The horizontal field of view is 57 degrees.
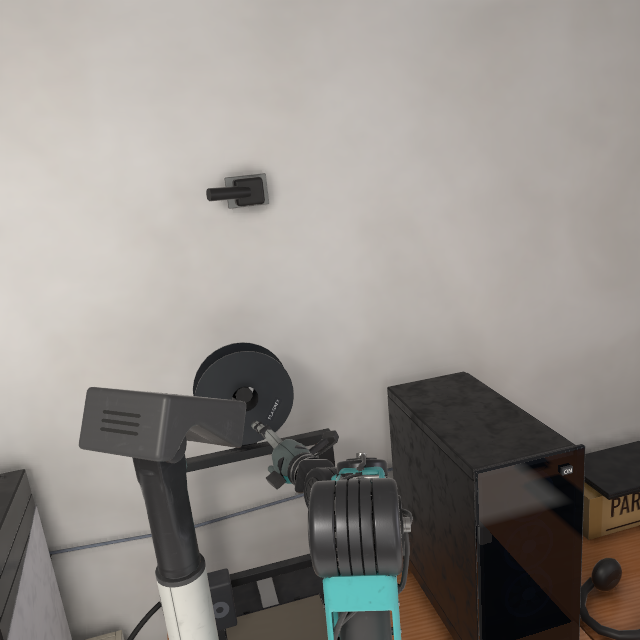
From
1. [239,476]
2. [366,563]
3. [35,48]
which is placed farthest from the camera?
[239,476]

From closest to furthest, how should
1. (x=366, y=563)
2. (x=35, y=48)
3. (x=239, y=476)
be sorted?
(x=366, y=563) < (x=35, y=48) < (x=239, y=476)

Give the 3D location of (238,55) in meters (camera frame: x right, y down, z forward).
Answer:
(-0.177, -0.573, 1.285)

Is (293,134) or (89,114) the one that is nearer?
(89,114)

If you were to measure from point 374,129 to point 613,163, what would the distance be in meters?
0.688

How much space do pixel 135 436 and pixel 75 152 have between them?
915mm

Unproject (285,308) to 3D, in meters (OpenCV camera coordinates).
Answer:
(-0.085, -0.028, 1.455)

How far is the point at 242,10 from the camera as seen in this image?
1.266m

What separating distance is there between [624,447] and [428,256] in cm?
89.2

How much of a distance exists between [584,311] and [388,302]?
601 millimetres

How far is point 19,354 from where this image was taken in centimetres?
132.0

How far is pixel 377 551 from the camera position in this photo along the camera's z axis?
0.592m

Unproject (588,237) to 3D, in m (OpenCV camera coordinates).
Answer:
(0.738, -0.227, 1.631)

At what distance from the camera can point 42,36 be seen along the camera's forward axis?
118.3cm

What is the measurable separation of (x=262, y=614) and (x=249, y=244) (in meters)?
0.854

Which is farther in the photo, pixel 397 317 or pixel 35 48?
pixel 397 317

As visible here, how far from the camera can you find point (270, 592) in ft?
4.800

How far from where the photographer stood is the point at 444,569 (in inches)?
52.30

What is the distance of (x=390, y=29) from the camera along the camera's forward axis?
4.448ft

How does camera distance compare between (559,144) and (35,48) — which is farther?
(559,144)

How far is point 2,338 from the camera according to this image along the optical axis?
130.2 centimetres

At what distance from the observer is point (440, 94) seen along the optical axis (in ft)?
4.671

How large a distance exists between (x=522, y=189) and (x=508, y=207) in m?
0.059
